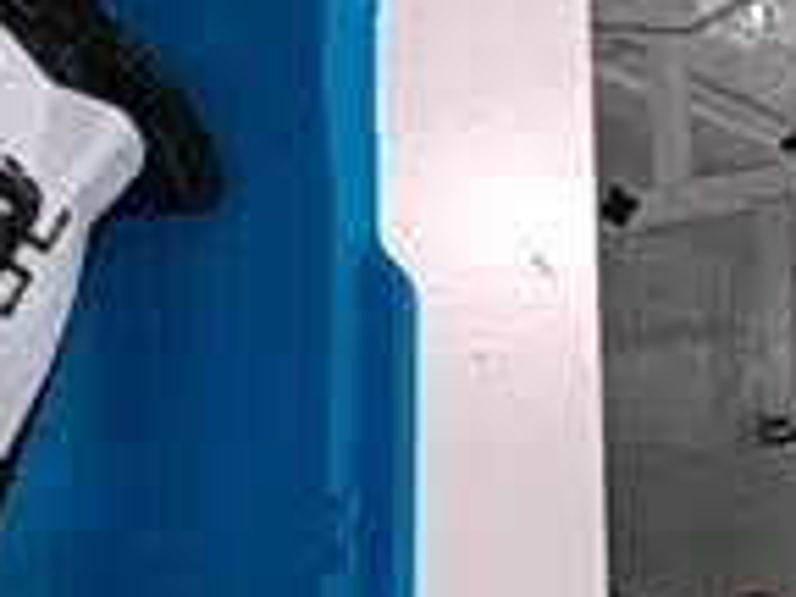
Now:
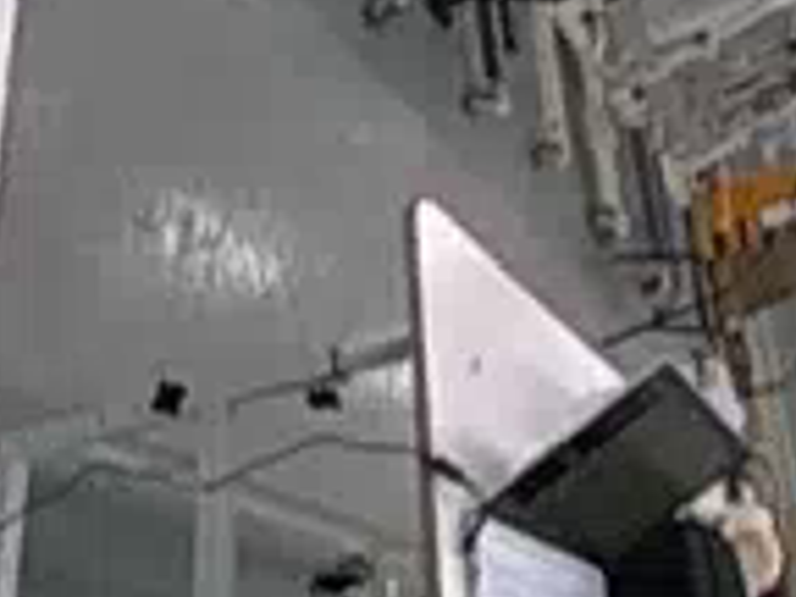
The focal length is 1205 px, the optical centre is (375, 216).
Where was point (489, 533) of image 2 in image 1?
out of view
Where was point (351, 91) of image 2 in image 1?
out of view
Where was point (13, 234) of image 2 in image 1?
out of view
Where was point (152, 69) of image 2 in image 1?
out of view
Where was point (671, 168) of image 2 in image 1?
out of view
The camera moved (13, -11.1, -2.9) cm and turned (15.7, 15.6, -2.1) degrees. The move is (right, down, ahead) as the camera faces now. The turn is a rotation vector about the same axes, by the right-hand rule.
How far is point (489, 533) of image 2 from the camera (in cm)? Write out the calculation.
Same point in image 1: out of view, so can't triangulate
Depth by eye ~ 111.7 cm
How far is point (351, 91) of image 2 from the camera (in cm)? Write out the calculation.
Same point in image 1: out of view, so can't triangulate
Depth by eye ~ 290.7 cm
